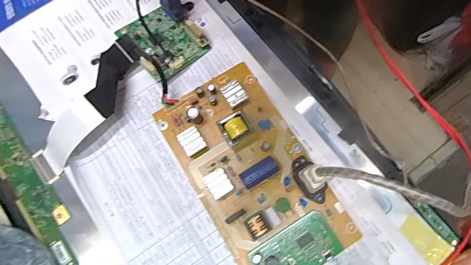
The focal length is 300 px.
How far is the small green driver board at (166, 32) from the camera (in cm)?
32.0
